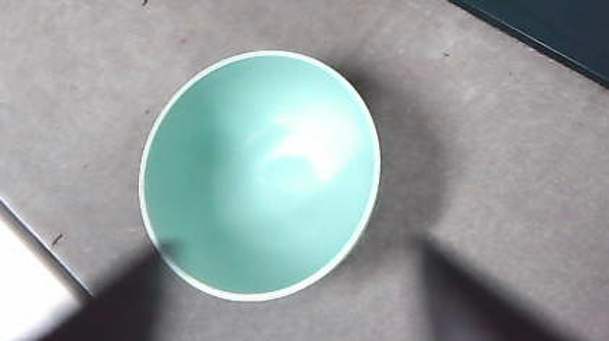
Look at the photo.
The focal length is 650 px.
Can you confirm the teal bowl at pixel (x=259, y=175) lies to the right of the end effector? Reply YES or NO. NO.
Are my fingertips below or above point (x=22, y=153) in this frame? Below.
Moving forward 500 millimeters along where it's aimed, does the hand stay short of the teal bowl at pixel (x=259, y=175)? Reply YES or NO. NO.
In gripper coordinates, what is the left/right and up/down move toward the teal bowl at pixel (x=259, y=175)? Left: 17 millimeters, then down: 97 millimeters.
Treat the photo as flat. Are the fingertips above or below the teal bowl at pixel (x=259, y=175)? Below.
